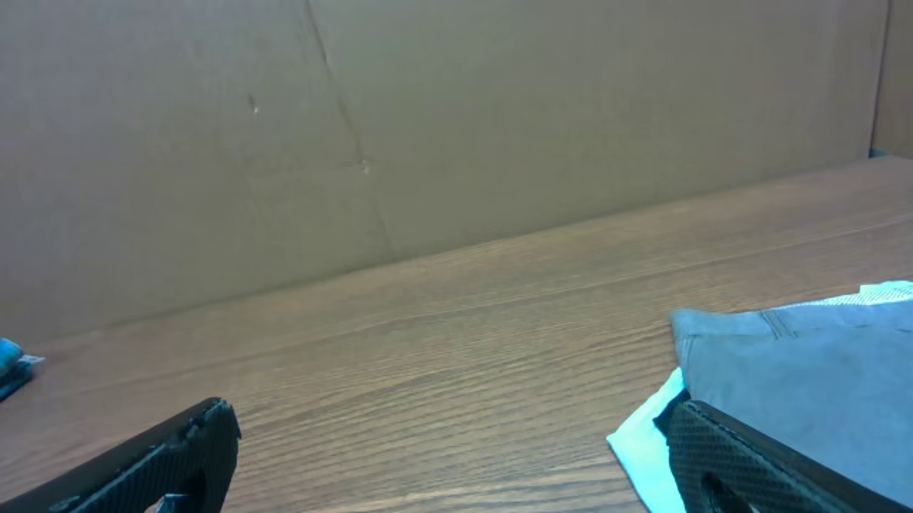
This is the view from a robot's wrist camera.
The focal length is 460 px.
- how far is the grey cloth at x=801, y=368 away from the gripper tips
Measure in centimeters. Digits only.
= 32.5
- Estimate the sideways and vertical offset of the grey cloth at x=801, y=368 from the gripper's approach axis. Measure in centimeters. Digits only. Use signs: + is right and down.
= [23.6, 12.9]
